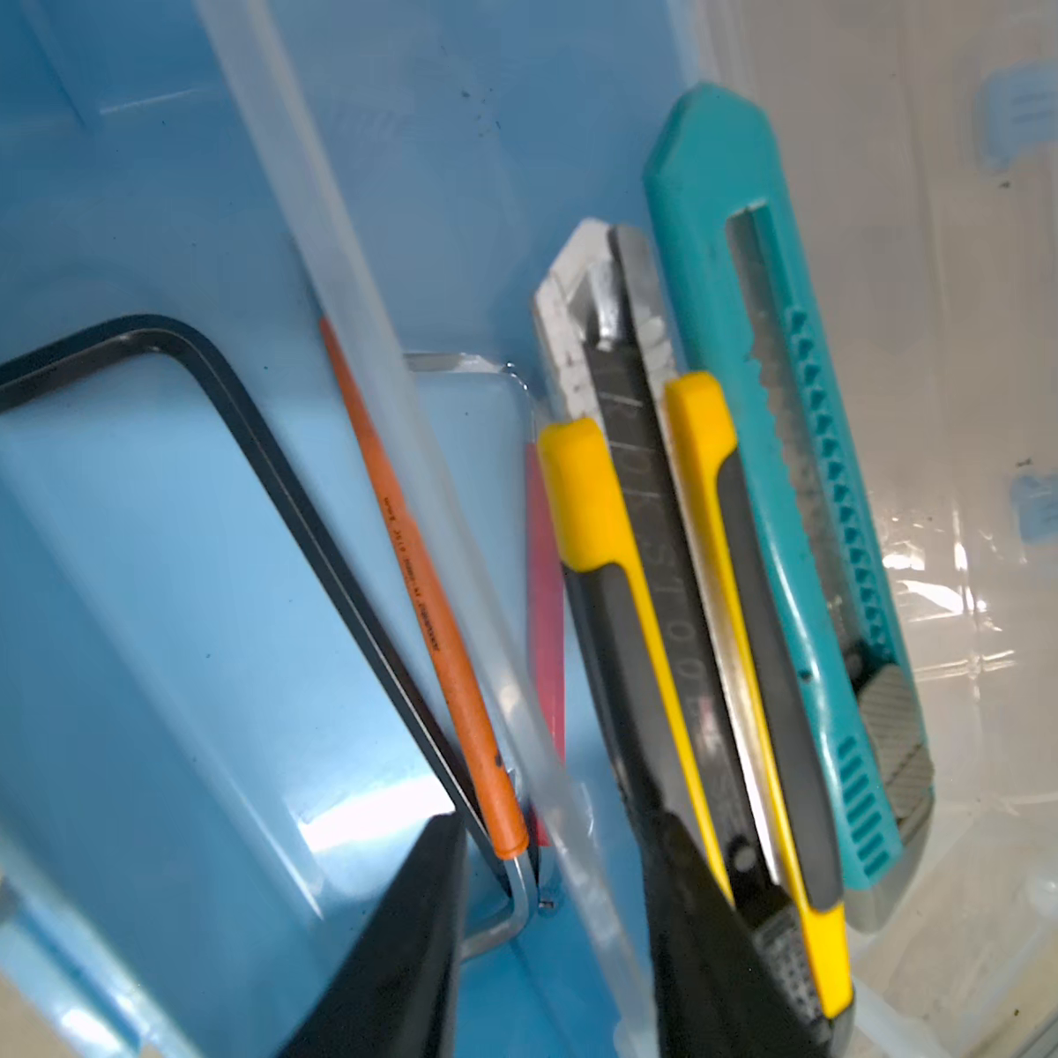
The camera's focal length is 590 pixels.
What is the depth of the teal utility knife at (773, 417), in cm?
10.8
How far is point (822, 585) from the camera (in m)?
0.12
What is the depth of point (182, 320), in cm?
13.9
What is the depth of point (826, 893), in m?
0.11
